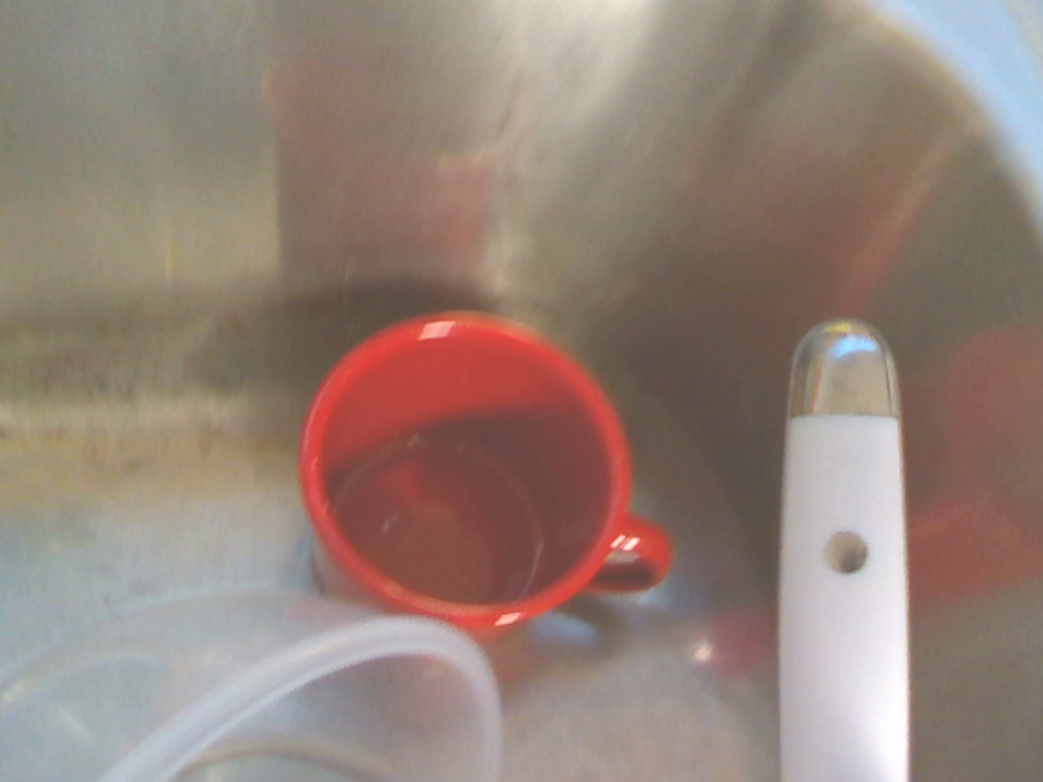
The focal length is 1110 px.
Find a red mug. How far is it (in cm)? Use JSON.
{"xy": [464, 459], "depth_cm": 39.6}
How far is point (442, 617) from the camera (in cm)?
29.8
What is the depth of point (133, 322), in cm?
38.0
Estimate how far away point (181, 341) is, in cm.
38.8
